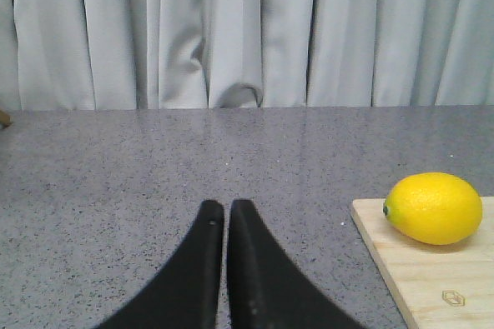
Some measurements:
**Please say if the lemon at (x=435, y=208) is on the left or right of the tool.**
right

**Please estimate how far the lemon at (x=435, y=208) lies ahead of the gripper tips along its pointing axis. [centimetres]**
21.2 cm

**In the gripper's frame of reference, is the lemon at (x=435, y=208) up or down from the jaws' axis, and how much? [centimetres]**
down 13.5 cm

